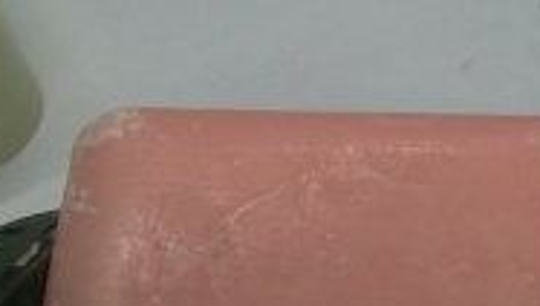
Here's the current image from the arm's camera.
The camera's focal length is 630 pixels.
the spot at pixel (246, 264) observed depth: 66 mm.
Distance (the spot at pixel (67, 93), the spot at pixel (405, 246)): 130 mm.
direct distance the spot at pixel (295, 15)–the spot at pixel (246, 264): 136 mm.
